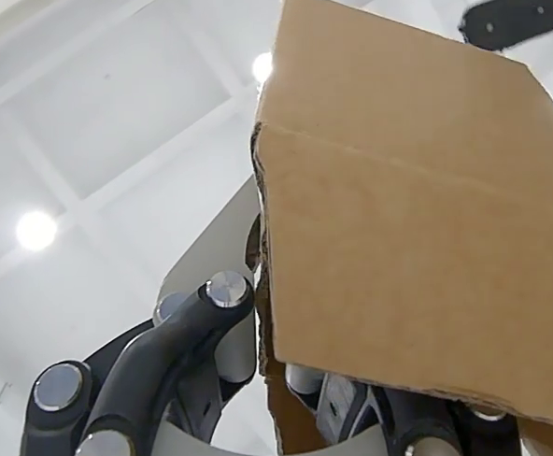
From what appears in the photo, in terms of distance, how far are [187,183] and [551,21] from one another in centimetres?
411.8

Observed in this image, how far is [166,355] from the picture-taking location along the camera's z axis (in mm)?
79

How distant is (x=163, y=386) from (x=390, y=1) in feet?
13.007

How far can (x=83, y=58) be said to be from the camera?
3.713 m

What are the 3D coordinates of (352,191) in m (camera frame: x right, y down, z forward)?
(0.012, -0.006, 0.075)

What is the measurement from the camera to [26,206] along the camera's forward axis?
4085mm

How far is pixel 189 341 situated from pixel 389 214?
0.041 m

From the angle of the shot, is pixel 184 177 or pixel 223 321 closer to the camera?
pixel 223 321

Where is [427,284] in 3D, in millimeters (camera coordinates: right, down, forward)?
(22, 9, 68)

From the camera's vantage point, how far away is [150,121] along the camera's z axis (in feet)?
12.890

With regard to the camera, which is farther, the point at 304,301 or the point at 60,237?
the point at 60,237

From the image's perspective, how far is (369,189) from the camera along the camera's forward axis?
76 millimetres

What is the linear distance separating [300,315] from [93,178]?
4350 mm

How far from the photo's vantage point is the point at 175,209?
4.214 m

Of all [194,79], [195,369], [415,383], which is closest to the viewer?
[415,383]

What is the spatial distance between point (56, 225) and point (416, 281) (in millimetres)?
4515

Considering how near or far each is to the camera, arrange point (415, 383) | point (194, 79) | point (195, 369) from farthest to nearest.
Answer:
point (194, 79) > point (195, 369) > point (415, 383)

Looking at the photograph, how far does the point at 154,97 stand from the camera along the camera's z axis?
151.75 inches

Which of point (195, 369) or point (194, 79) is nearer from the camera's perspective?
point (195, 369)

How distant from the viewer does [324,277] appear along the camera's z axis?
0.067 m

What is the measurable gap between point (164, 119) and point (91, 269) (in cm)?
152.2

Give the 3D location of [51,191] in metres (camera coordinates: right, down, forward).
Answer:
(-2.011, -0.321, 4.055)

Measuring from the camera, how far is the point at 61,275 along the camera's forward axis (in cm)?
423.3
